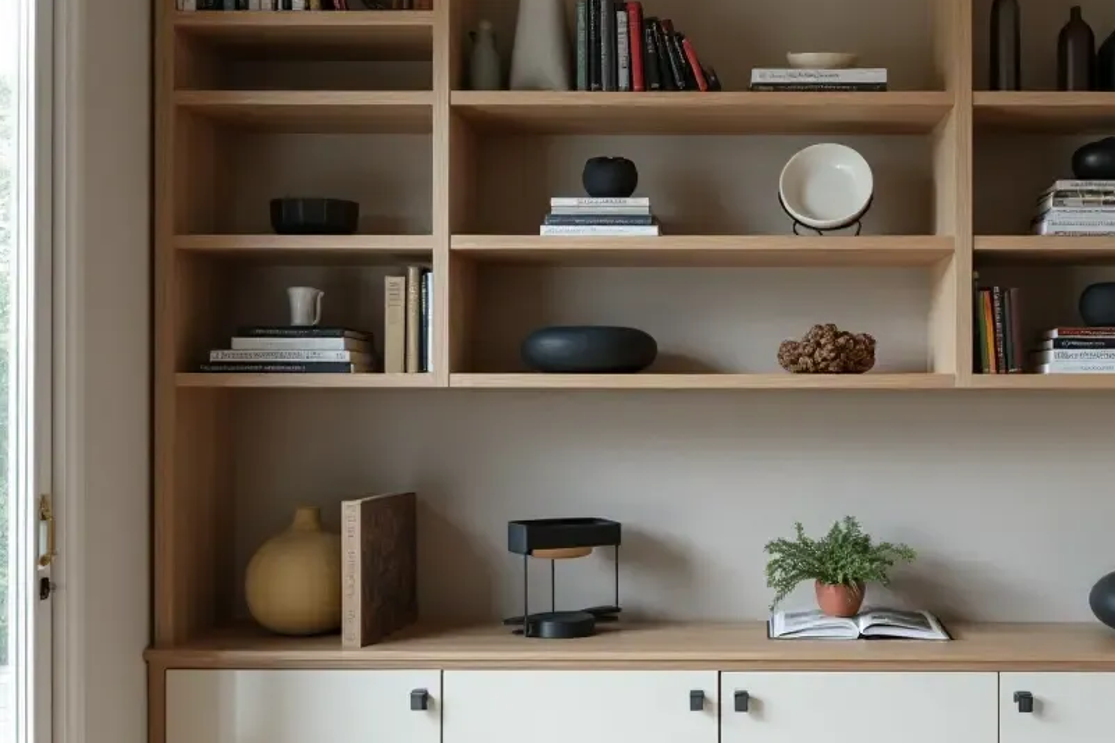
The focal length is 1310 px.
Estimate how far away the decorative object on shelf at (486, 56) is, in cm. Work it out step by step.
Endpoints: (484, 21), (484, 91)
True span ≈ 16.1 cm
Apparent span = 91 - 21 = 70 px
Depth = focal length * true span / apparent span = 1310 * 16.1 / 70 = 301.3 cm
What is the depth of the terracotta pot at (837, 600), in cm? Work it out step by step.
Endpoints: (815, 596), (864, 596)
True span ≈ 11.4 cm
Apparent span = 864 - 815 = 49 px
Depth = focal length * true span / apparent span = 1310 * 11.4 / 49 = 304.8 cm
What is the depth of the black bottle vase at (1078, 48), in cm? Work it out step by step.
Endpoints: (1076, 5), (1076, 91)
True span ≈ 19.8 cm
Apparent span = 91 - 5 = 86 px
Depth = focal length * true span / apparent span = 1310 * 19.8 / 86 = 301.6 cm
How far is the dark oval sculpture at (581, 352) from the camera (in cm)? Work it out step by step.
Endpoints: (521, 349), (658, 349)
True span ≈ 30.7 cm
Apparent span = 658 - 521 = 137 px
Depth = focal length * true span / apparent span = 1310 * 30.7 / 137 = 293.6 cm
